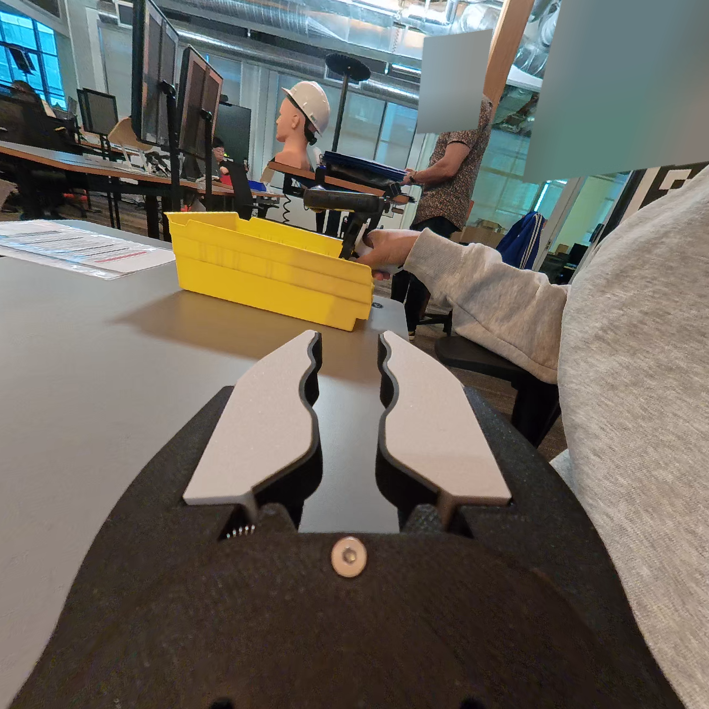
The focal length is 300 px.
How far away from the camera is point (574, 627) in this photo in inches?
1.67

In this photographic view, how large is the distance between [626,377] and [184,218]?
0.52 m

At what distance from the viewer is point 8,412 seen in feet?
0.65

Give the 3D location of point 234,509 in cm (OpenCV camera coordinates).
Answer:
(-2.5, 3.2, 6.2)

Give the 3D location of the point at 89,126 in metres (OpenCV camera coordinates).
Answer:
(-2.344, -2.024, 2.636)

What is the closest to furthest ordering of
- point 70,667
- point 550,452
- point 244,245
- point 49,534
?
point 70,667 < point 49,534 < point 244,245 < point 550,452

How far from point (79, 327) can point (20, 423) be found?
148 millimetres

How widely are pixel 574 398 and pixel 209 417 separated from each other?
245mm

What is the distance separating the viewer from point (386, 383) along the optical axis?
10.1 centimetres

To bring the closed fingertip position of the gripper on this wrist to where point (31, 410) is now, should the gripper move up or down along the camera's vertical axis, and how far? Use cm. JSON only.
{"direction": "down", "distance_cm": 4.7}

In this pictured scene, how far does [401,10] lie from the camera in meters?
3.36

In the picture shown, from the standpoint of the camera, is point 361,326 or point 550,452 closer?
point 361,326

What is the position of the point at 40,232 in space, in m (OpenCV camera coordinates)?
(-0.564, -0.219, 0.534)

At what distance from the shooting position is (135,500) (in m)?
0.06

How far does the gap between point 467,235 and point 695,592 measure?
5.00m

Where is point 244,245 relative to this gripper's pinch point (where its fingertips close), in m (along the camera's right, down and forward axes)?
(-0.144, -0.136, 0.251)

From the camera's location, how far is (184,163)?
3.43m

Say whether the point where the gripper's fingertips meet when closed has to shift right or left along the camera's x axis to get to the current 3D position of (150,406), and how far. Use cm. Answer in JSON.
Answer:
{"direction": "left", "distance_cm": 15.7}

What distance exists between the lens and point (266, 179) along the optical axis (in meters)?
4.24

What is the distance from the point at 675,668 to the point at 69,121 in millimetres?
4866

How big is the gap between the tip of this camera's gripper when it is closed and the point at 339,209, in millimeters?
377

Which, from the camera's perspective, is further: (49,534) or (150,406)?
(150,406)

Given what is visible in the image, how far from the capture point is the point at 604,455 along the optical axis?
7.04 inches

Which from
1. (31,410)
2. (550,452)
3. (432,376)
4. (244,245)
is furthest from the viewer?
(550,452)

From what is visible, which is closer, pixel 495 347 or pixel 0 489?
pixel 0 489

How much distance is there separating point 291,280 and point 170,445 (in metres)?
0.36

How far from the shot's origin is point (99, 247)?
0.54 m
